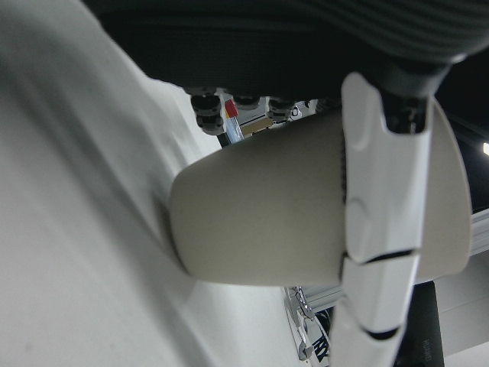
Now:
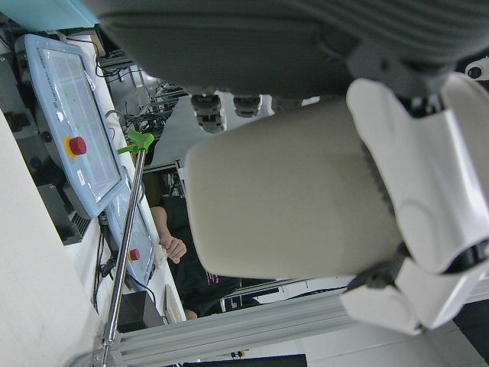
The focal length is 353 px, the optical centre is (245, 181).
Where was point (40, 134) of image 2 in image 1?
hidden
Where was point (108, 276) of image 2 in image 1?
hidden
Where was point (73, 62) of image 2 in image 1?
hidden
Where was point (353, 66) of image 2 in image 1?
on the gripper
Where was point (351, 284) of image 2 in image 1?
on the gripper
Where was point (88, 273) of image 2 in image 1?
hidden
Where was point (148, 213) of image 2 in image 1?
hidden
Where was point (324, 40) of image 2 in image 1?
on the gripper
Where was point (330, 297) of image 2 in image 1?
out of view
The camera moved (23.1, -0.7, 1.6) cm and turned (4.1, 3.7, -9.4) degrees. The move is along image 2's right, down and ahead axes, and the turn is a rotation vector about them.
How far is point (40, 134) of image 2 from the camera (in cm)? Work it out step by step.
In image 1: hidden, so can't triangulate
Depth by eye ≈ 54.4 cm
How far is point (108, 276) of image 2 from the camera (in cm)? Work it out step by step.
In image 1: hidden, so can't triangulate
Depth by eye ≈ 82.2 cm
